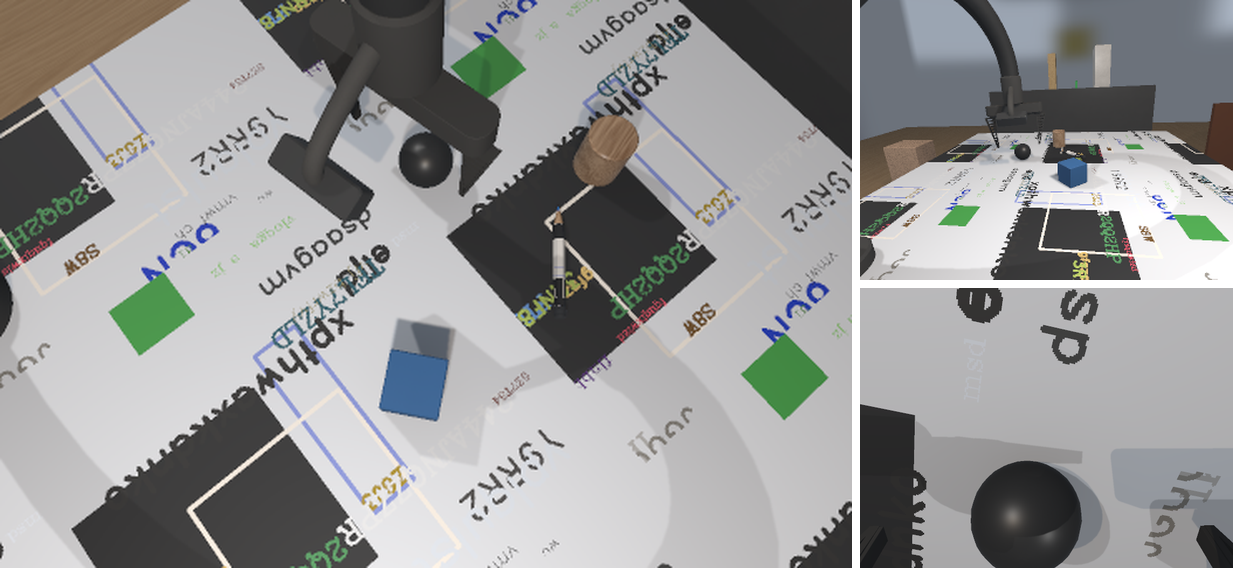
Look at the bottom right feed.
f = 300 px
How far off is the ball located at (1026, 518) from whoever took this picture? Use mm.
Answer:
The depth is 108 mm.
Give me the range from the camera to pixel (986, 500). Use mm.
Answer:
Around 115 mm.
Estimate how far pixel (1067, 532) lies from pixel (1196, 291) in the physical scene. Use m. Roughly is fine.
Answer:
Roughly 0.10 m.
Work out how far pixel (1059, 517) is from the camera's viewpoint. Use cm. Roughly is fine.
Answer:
Roughly 11 cm from the viewpoint.
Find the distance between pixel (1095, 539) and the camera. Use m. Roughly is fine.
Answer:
It's about 0.17 m away.
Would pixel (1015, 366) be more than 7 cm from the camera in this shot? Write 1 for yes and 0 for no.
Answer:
1
